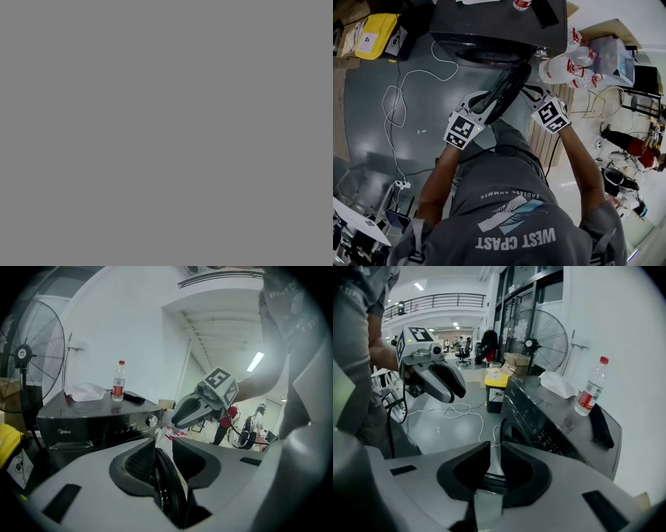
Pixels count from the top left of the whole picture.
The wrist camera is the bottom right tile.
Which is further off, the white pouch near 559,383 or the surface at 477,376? The surface at 477,376.
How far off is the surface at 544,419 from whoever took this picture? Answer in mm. Roughly 248 mm.
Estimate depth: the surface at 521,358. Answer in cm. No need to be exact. Roughly 137 cm.
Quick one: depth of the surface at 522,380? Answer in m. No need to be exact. Roughly 0.45 m.
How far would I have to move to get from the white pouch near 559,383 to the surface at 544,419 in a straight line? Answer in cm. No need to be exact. Roughly 23 cm.
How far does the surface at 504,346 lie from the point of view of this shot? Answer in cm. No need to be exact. Roughly 269 cm.
